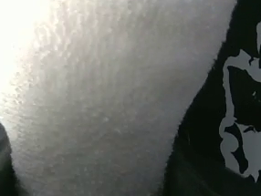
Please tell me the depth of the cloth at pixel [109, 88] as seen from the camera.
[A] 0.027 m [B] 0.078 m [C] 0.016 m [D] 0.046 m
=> [B]
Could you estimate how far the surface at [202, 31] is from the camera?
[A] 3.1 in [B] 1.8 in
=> [A]
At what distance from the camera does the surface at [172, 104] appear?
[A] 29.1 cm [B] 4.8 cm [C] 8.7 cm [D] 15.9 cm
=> [C]
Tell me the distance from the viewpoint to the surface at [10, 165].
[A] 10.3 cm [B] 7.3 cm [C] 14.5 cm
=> [A]
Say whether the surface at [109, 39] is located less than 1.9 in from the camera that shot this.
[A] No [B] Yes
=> [A]
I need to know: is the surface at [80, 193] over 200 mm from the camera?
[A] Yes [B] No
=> [B]
